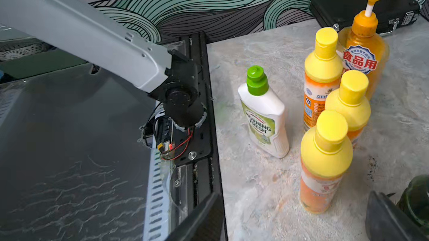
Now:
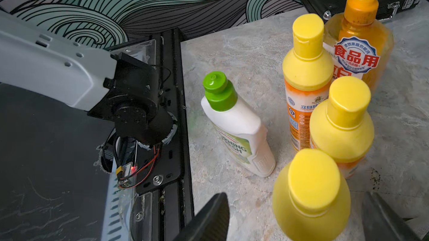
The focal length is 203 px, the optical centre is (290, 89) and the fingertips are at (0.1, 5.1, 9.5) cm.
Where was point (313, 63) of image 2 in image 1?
[329, 62]
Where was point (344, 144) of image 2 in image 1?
[349, 116]
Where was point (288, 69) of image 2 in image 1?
[309, 66]
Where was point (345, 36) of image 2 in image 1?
[352, 44]
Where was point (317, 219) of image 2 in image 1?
[332, 156]
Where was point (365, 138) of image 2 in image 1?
[364, 113]
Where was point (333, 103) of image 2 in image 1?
[343, 86]
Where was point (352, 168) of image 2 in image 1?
[354, 138]
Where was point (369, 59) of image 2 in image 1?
[370, 63]
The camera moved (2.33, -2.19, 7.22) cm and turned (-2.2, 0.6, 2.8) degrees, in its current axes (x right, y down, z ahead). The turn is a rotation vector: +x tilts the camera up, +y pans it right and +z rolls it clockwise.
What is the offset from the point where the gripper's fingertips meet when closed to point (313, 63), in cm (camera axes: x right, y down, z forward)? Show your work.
Same point in image 1: (329, 62)
Lens distortion: small
With the camera's turn undone = (329, 62) rotated by (2.2, -0.6, -2.8) degrees = (325, 52)
Parallax in x = 325 − 313 = 12 px
Pixels from centre = 325 − 290 = 35 px
Depth = (focal length × move right − pixels from centre × move ahead) / parallax = (203 × 2.33 − 35 × 7.22) / 12 = (472.99 − 252.7) / 12 = 220.29 / 12 = 18.4 cm
Right of the camera = (x − centre x) × depth / focal length = (313 − 290) × 18.4 / 203 = 2.1 cm
Down from the camera = (y − centre y) × depth / focal length = (63 − 89) × 18.4 / 203 = -2.4 cm
Offset = (right, down, depth) − fingertips = (2.1, -2.4, 18.4) − (0.1, 5.1, 9.5) = (2.0, -7.5, 8.9) cm
Between the fingers? no
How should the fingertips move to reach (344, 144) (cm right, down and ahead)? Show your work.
Same point in image 1: (349, 116)
Lens distortion: small
With the camera's turn undone = (349, 116) rotated by (2.2, -0.6, -2.8) degrees = (348, 105)
Parallax in y = 105 − 144 = -39 px
Pixels from centre = 105 − 89 = 16 px
Depth = (focal length × move down − pixels from centre × move ahead) / parallax = (203 × (-2.19) − 16 × 7.22) / (-39) = (-444.57 − 115.52) / (-39) = -560.09 / (-39) = 14.4 cm
Right of the camera ≈ 3.8 cm
Down from the camera ≈ 3.6 cm
Offset = (right, down, depth) − fingertips = (3.8, 3.6, 14.4) − (0.1, 5.1, 9.5) = (3.7, -1.5, 4.9) cm
Between the fingers? no
